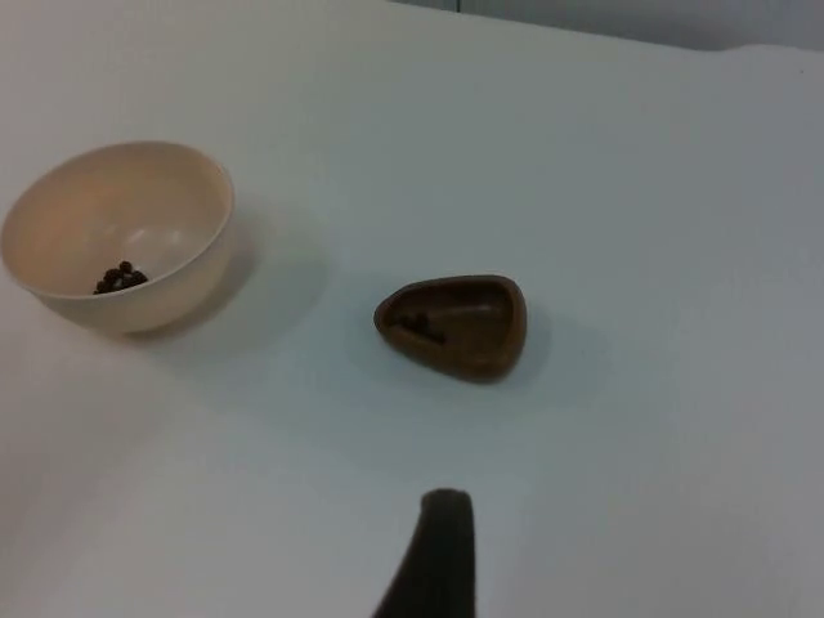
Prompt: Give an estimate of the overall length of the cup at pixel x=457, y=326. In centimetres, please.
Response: roughly 9.1 centimetres

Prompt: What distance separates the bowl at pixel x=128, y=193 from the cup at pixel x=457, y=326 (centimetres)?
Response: roughly 25.5 centimetres

